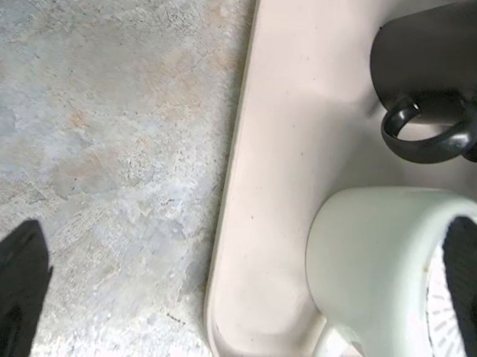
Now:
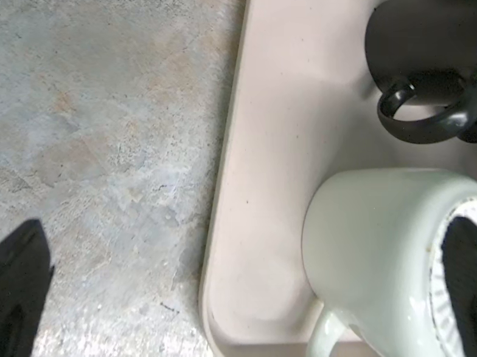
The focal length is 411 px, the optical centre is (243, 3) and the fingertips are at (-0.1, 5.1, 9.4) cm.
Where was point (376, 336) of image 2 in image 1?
[376, 353]
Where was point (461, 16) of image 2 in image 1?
[462, 37]
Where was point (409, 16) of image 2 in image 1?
[413, 35]
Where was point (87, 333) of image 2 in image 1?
[97, 341]
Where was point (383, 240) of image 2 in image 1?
[384, 259]
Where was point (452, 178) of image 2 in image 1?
[453, 199]
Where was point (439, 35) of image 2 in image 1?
[441, 56]
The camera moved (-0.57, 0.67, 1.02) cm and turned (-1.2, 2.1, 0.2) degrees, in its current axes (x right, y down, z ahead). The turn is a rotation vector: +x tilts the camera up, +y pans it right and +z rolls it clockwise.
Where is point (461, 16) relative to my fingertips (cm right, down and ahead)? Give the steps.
In image 1: (462, 37)
Lens distortion: small
Corrected for the turn = (462, 37) rotated by (1.2, -2.1, -0.2) degrees = (443, 27)
Shift in x = 443 − 461 = -18 px
Pixels from centre = 443 − 243 = 200 px
Depth = (focal length × move right − pixels from centre × move ahead) ÷ shift = (411 × (-0.57) − 200 × 1.02) ÷ (-18) = (-234.27 − 204) ÷ (-18) = -438.27 ÷ (-18) = 24.3 cm
Right of the camera = (x − centre x) × depth ÷ focal length = (461 − 243) × 24.3 ÷ 411 = 12.9 cm
Down from the camera = (y − centre y) × depth ÷ focal length = (16 − 3) × 24.3 ÷ 411 = 0.8 cm
From the fingertips = (right, down, depth) − fingertips = (12.9, 0.8, 24.3) − (-0.1, 5.1, 9.4) = (13.0, -4.3, 14.9) cm
Between the fingers? no
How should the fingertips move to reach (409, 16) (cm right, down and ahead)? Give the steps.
In image 1: (413, 35)
Lens distortion: small
Corrected for the turn = (413, 35) rotated by (1.2, -2.1, -0.2) degrees = (395, 25)
Shift in x = 395 − 409 = -14 px
Pixels from centre = 395 − 243 = 152 px
Depth = (focal length × move right − pixels from centre × move ahead) ÷ shift = (411 × (-0.57) − 152 × 1.02) ÷ (-14) = (-234.27 − 155.04) ÷ (-14) = -389.31 ÷ (-14) = 27.8 cm
Right of the camera = (x − centre x) × depth ÷ focal length = (409 − 243) × 27.8 ÷ 411 = 11.2 cm
Down from the camera = (y − centre y) × depth ÷ focal length = (16 − 3) × 27.8 ÷ 411 = 0.9 cm
From the fingertips = (right, down, depth) − fingertips = (11.2, 0.9, 27.8) − (-0.1, 5.1, 9.4) = (11.3, -4.2, 18.4) cm
Between the fingers? no
